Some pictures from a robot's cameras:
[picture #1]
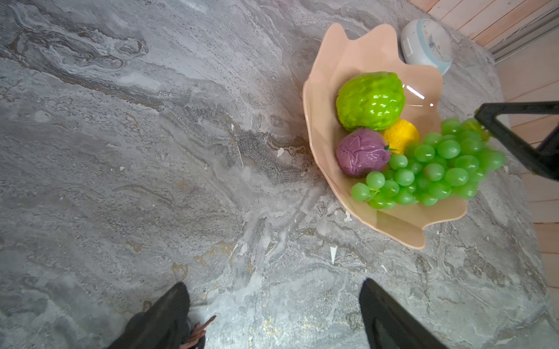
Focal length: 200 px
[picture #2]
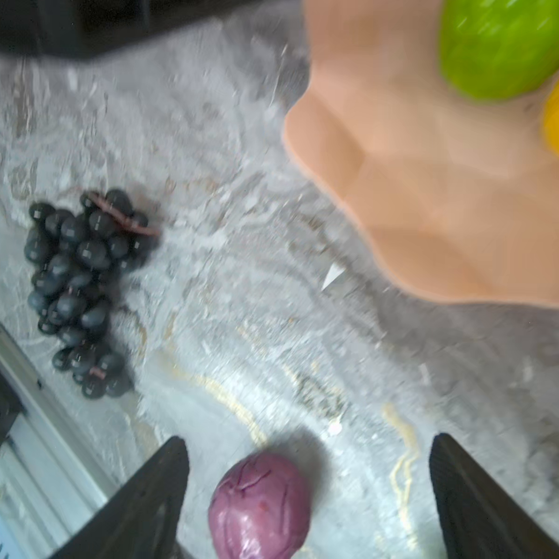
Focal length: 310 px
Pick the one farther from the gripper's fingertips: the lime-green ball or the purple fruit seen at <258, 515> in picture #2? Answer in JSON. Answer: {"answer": "lime-green ball"}
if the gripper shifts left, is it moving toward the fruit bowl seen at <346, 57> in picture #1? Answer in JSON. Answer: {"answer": false}
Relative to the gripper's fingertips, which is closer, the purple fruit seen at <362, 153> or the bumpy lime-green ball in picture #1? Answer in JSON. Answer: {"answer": "purple fruit"}
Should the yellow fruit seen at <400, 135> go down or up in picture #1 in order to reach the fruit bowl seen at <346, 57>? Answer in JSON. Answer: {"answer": "up"}
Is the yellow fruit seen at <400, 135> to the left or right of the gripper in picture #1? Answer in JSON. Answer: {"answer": "right"}
